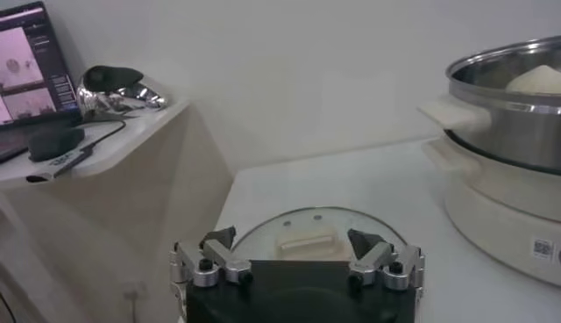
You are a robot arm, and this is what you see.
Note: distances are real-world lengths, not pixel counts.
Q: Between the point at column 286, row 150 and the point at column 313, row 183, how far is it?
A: 0.148 meters
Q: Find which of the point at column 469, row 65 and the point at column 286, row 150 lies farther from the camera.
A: the point at column 286, row 150
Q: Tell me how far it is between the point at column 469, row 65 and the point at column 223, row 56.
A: 0.466 meters
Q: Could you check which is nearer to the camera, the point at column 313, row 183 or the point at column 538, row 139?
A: the point at column 538, row 139
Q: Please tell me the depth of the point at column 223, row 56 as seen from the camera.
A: 0.635 meters
